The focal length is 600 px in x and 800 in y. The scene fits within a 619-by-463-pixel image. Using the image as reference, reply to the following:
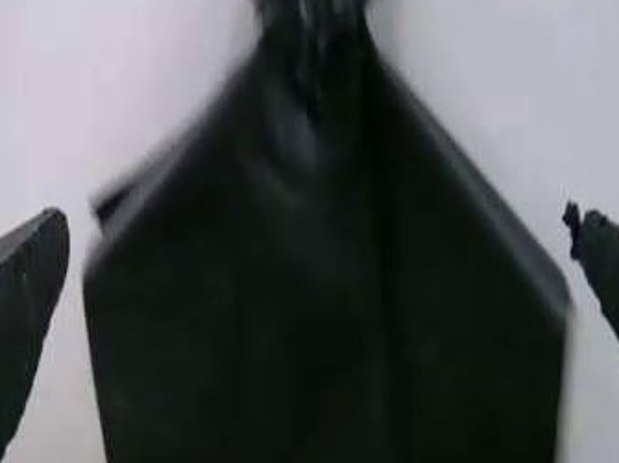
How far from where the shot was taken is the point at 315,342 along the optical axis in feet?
1.227

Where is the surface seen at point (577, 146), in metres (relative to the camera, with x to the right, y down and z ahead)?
(0.146, -0.035, 0.342)

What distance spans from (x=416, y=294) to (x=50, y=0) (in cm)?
28.4

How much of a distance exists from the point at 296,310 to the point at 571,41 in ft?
0.621

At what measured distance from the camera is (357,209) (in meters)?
0.346

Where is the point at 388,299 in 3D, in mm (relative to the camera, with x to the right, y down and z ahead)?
(45, 29, 353)

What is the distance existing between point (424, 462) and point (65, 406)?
30.1 cm

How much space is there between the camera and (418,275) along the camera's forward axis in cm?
34.4

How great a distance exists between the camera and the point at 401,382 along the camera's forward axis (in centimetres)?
36.5

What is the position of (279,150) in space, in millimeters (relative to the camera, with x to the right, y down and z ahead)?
(-18, -35, 349)

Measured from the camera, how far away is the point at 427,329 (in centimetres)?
35.1

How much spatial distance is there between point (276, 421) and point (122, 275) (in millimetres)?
124

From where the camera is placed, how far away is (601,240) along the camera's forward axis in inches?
4.75

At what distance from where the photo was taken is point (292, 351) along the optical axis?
1.245 ft

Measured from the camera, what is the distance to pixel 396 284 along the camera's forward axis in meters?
0.349

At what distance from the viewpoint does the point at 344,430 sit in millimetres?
386

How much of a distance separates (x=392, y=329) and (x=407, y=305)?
15 mm

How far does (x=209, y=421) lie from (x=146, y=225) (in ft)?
0.362

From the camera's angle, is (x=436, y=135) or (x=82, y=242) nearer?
(x=436, y=135)
